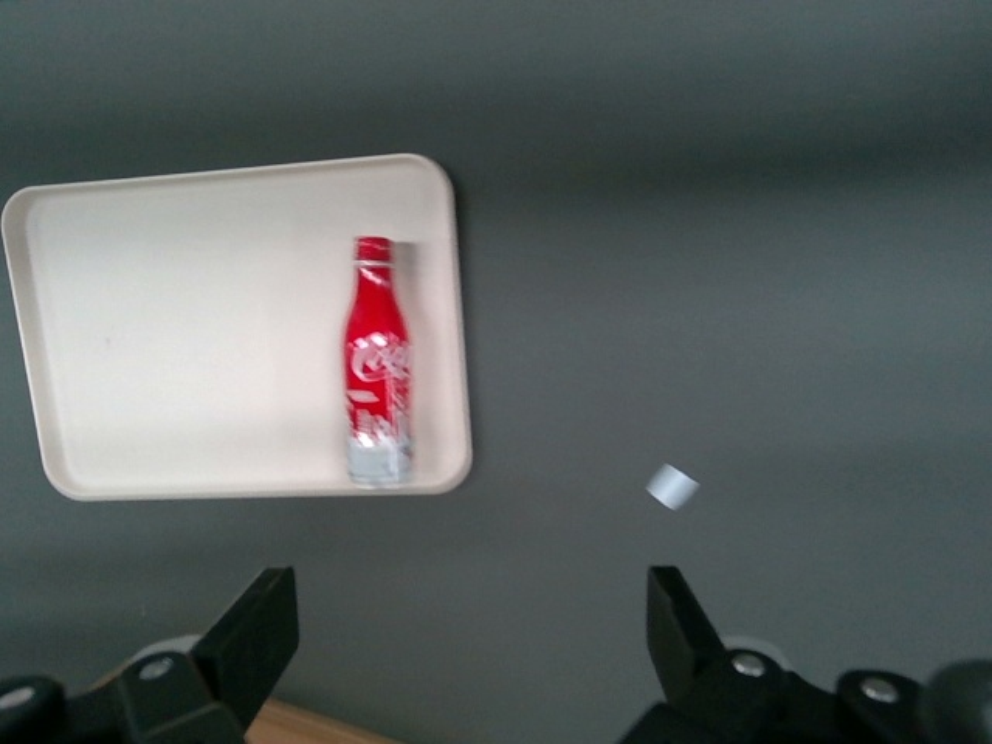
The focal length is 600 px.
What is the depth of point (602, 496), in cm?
49.3
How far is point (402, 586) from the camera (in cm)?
51.5
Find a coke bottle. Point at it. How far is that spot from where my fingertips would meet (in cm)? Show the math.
Where the fingertips would meet: pixel (465, 578), depth: about 15.5 cm
Coke bottle: pixel (377, 341), depth: about 45.8 cm
Ahead = object depth - fingertip depth = 45.8 - 15.5 = 30.3 cm
Right of the fingertips: about -8.6 cm
Down from the fingertips: about -7.7 cm
Total distance = sqrt(ahead^2 + right^2 + down^2) = sqrt(30.3^2 + (-8.6)^2 + (-7.7)^2) = 32.4 cm
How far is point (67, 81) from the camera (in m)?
0.483
